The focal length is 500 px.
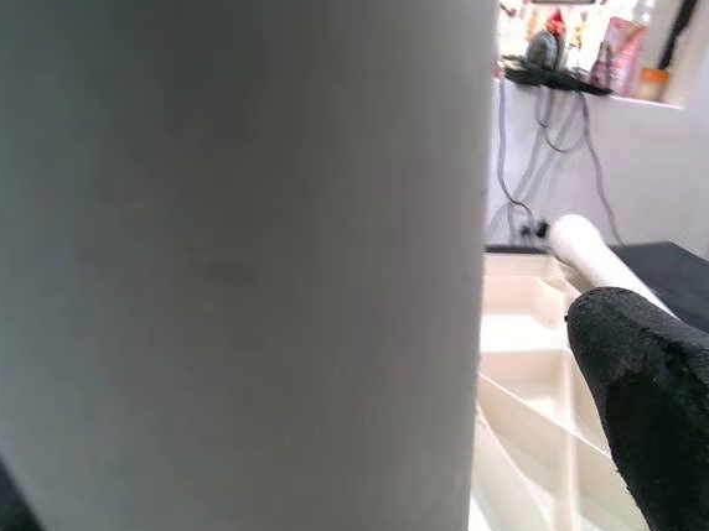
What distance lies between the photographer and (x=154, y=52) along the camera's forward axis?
39 millimetres

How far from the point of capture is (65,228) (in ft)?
0.15

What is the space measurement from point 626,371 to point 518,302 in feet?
1.33

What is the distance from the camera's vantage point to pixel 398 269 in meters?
0.05

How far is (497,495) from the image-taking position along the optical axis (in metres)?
0.26

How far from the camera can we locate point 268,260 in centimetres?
4.4

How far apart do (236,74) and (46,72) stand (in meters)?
0.01

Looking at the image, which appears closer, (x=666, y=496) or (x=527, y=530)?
(x=666, y=496)

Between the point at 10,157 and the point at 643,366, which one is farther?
the point at 643,366

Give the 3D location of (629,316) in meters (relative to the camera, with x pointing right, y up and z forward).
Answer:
(0.046, -0.008, 0.082)

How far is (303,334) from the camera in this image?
0.05 m

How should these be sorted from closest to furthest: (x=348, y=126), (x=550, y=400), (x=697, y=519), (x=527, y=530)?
(x=348, y=126) < (x=697, y=519) < (x=527, y=530) < (x=550, y=400)

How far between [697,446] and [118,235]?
0.07m

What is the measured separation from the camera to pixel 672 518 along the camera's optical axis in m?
0.07

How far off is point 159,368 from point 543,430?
1.026 ft

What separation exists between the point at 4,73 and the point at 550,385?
1.245ft

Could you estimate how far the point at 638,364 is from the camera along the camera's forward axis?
0.241ft

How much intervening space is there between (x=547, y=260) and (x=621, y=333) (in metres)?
0.44

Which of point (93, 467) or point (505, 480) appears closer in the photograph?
point (93, 467)

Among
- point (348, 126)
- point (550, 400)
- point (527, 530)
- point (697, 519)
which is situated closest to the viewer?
point (348, 126)

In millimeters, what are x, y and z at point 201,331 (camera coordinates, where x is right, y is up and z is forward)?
(-14, -6, 47)

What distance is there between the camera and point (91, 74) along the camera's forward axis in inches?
1.56

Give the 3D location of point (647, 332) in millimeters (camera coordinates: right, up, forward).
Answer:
(45, -10, 76)
